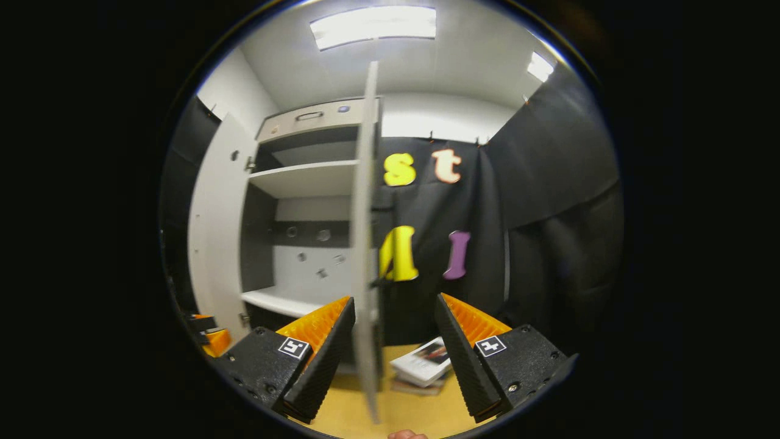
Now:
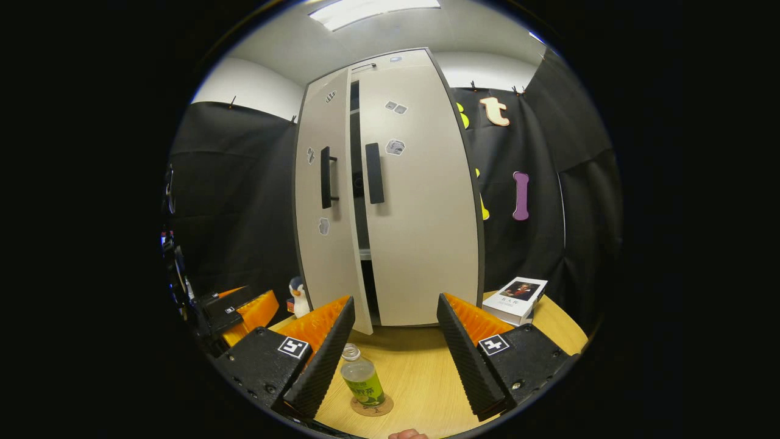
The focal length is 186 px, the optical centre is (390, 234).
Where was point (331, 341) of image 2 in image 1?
on the gripper
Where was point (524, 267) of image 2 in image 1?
hidden
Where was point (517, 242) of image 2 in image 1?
hidden
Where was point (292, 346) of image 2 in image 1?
on the gripper
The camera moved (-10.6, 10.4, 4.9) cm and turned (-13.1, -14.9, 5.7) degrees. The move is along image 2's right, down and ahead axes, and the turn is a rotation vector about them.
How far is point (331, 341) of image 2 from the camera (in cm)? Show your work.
In image 1: it moves with the camera, so can't triangulate
Estimated depth ≈ 8.5 cm
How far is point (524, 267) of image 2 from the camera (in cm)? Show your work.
In image 1: hidden, so can't triangulate
Estimated depth ≈ 77.4 cm
